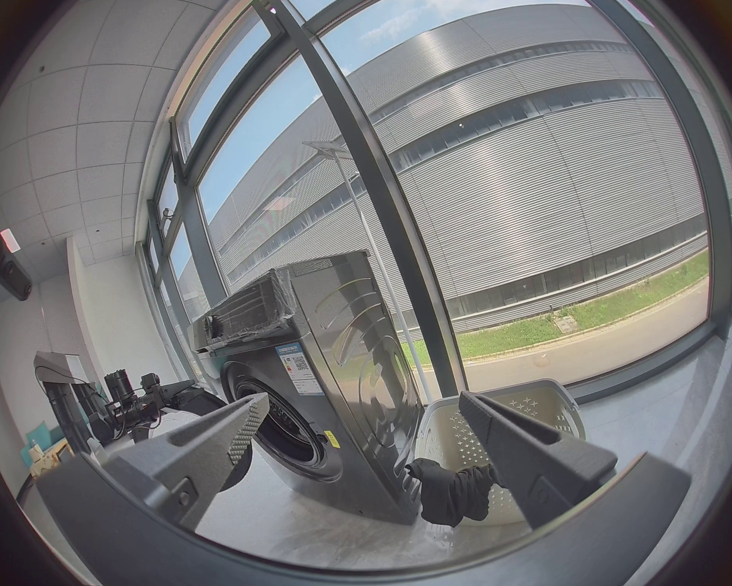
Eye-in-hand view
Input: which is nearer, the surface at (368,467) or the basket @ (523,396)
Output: the surface at (368,467)
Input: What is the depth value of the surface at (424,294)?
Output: 0.639 m
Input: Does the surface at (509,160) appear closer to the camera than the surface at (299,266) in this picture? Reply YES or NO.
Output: NO
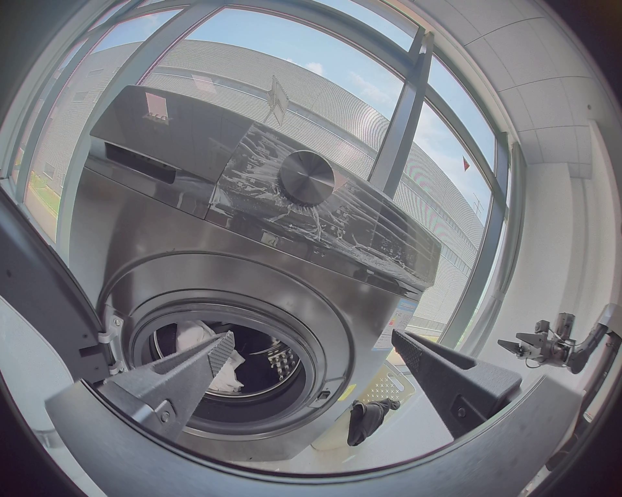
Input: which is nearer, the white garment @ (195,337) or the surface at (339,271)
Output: the surface at (339,271)
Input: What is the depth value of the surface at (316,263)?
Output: 0.205 m
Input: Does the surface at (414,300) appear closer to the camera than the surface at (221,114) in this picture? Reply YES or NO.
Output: NO
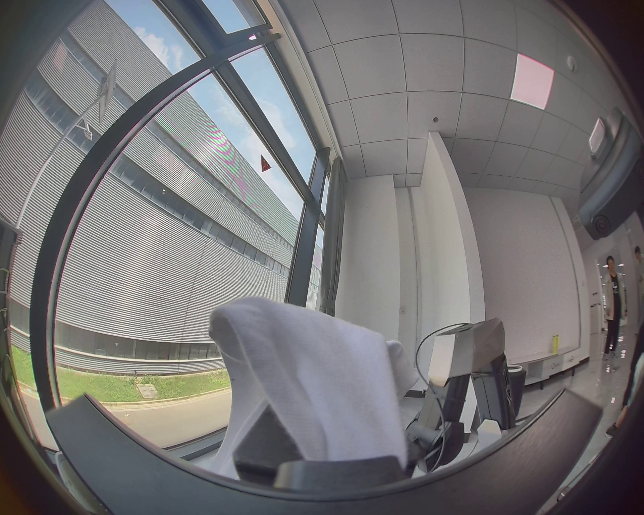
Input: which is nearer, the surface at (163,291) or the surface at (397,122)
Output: the surface at (163,291)
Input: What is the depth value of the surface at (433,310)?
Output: 1.725 m
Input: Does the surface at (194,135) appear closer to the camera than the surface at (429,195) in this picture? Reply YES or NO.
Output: YES
